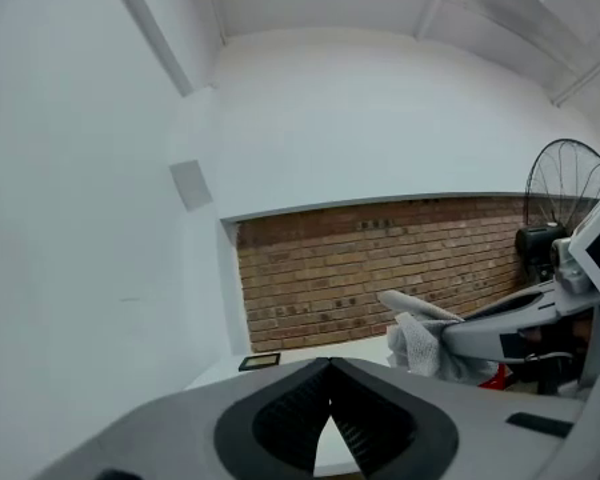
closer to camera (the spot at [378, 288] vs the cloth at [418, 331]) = the cloth at [418, 331]
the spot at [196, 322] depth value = 0.850 m
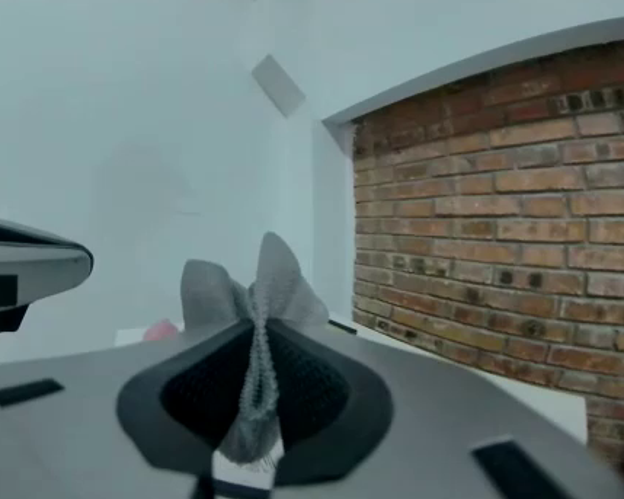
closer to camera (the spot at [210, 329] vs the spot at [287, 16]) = the spot at [210, 329]
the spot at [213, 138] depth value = 0.621 m
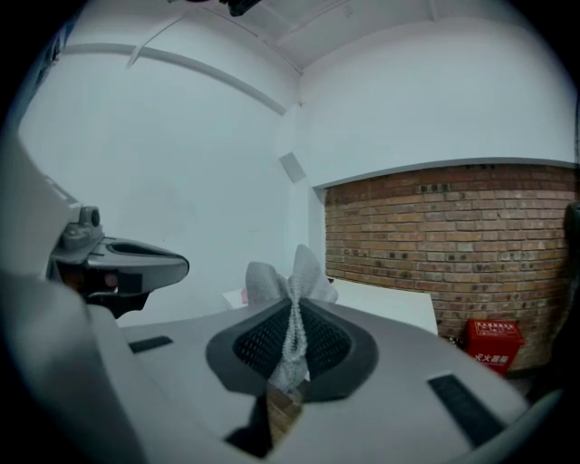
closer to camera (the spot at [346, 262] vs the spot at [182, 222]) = the spot at [182, 222]
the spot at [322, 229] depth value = 1.130 m
